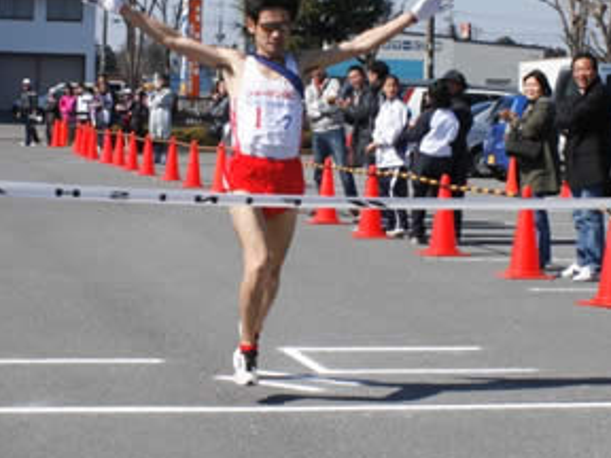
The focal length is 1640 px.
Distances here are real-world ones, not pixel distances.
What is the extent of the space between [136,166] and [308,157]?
11559mm

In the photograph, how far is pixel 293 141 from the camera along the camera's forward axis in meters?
7.95

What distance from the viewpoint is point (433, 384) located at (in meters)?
8.45

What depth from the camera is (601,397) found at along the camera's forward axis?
321 inches

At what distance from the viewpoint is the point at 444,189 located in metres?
16.1

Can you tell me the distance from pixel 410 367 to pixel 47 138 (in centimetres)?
3845

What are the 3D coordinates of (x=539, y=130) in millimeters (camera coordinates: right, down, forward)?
(1984, -835, 13838)

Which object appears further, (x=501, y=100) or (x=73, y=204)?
(x=501, y=100)

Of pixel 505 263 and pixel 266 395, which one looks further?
pixel 505 263

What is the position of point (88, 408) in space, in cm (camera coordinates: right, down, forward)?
(-100, 82, 756)

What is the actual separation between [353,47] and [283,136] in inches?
25.7

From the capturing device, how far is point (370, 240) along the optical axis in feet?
55.7

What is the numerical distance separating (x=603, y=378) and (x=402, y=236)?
866cm

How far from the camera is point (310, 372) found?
877 cm

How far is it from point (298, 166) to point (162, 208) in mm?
12727

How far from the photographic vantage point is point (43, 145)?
44.1 m

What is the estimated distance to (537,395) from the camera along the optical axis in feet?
26.8

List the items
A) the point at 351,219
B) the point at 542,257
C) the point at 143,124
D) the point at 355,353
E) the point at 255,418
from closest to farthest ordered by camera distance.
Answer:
the point at 255,418 → the point at 355,353 → the point at 542,257 → the point at 351,219 → the point at 143,124

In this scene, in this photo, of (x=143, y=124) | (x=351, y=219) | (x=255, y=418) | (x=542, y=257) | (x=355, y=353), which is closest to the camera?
(x=255, y=418)

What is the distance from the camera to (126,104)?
1792 inches

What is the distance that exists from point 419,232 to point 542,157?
2.77m

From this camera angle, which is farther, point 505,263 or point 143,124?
point 143,124

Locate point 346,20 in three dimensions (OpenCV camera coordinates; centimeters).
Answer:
(152, -765, 5964)
